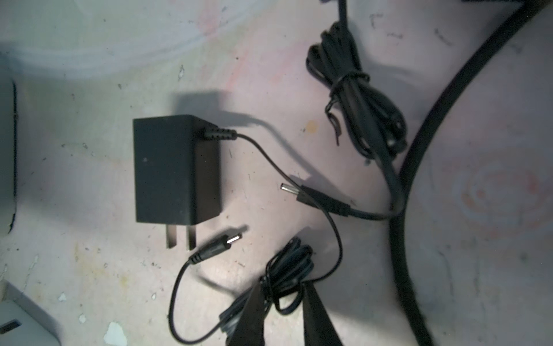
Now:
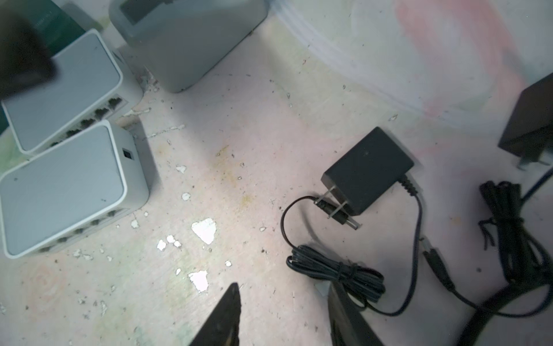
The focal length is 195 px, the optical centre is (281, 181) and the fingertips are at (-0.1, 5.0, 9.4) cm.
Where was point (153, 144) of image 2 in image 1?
[30, 294]
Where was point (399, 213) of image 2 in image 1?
[252, 172]
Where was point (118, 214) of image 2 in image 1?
out of view
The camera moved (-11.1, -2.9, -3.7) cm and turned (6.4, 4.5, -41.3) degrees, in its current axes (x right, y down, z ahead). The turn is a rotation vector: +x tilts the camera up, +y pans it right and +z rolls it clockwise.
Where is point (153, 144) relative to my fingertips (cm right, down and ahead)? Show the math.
Same point in image 1: (30, 294)
Lens distortion: small
Corrected for the turn = (30, 294) rotated by (-6.4, -4.5, 41.3) degrees = (-43, 104)
Parallax in x = -43 - 153 = -196 px
Pixels from centre = -43 - 281 = -324 px
Depth = (focal length * move right - pixels from centre * move ahead) / parallax = (195 * (-11.1) - (-324) * (-3.7)) / (-196) = (-2164.5 - 1198.8) / (-196) = -3363.3 / (-196) = 17.2 cm
Right of the camera ~ -11.4 cm
Down from the camera ~ -3.0 cm
Offset = (right, down, depth) - fingertips = (-11.4, -3.0, 17.2) - (-0.1, 5.0, 9.4) = (-11.3, -8.0, 7.8) cm
Between the fingers? no
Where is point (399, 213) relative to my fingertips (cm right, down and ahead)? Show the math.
Same point in image 1: (252, 172)
Lens distortion: small
Corrected for the turn = (252, 172) rotated by (-6.4, -4.5, 41.3) degrees = (243, 170)
Parallax in x = 243 - 399 = -156 px
Pixels from centre = 243 - 281 = -38 px
Depth = (focal length * move right - pixels from centre * move ahead) / parallax = (195 * (-11.1) - (-38) * (-3.7)) / (-156) = (-2164.5 - 140.6) / (-156) = -2305.1 / (-156) = 14.8 cm
Right of the camera ~ 9.1 cm
Down from the camera ~ 2.3 cm
Offset = (right, down, depth) - fingertips = (9.1, 2.3, 14.8) - (-0.1, 5.0, 9.4) = (9.2, -2.7, 5.4) cm
Between the fingers? no
